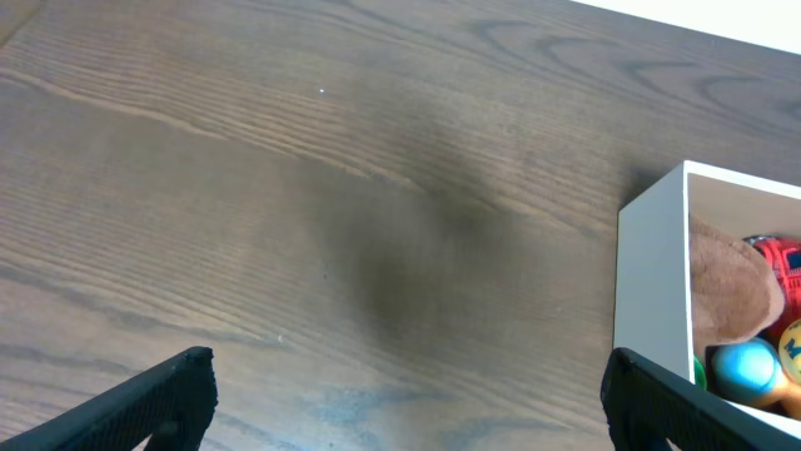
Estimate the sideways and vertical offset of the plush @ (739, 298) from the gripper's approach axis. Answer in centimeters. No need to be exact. Go 26 centimeters right and 11 centimeters down.
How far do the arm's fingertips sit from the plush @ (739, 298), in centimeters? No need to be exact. About 34 centimeters from the plush @ (739, 298).
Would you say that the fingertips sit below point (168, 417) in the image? No.
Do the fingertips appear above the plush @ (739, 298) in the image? No.
